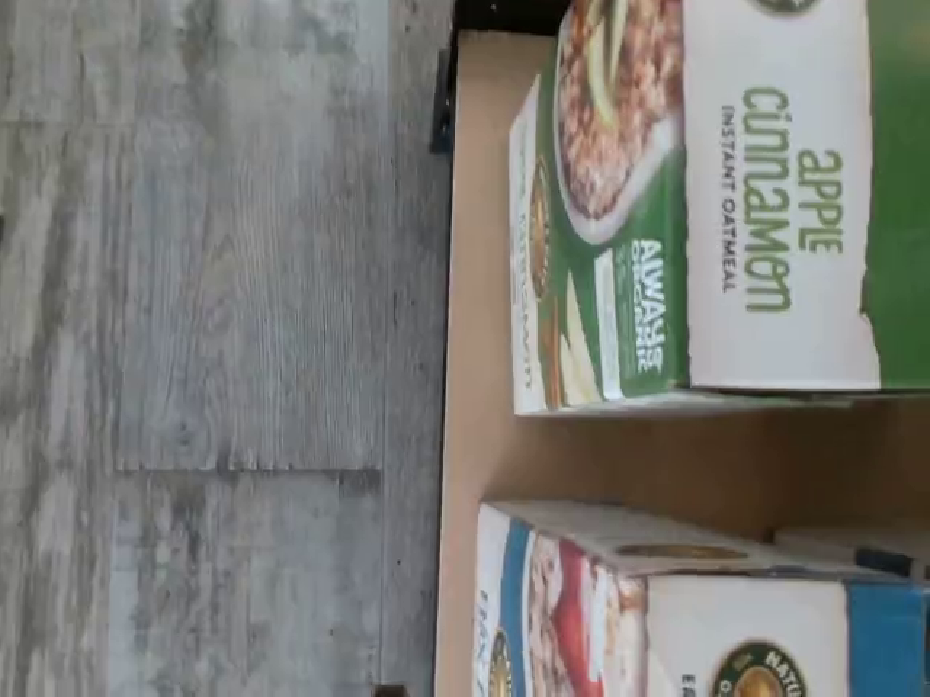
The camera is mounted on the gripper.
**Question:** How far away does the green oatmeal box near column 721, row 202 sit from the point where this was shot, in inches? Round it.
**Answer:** 7

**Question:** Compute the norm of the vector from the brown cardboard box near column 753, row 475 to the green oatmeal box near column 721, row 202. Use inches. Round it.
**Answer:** 9

